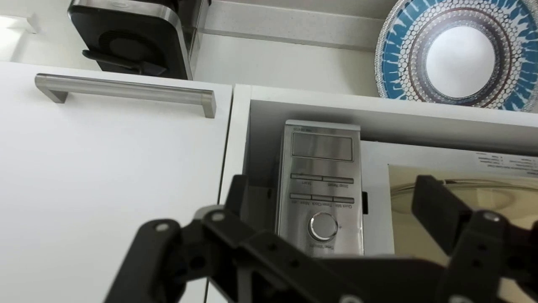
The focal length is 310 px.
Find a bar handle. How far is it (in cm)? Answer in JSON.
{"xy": [126, 90], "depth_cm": 30.6}
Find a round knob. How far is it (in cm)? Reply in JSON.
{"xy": [323, 226], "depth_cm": 30.5}
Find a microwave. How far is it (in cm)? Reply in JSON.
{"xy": [376, 218], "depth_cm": 34.7}
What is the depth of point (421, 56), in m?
0.724
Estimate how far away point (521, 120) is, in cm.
35.5
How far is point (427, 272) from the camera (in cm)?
9.1
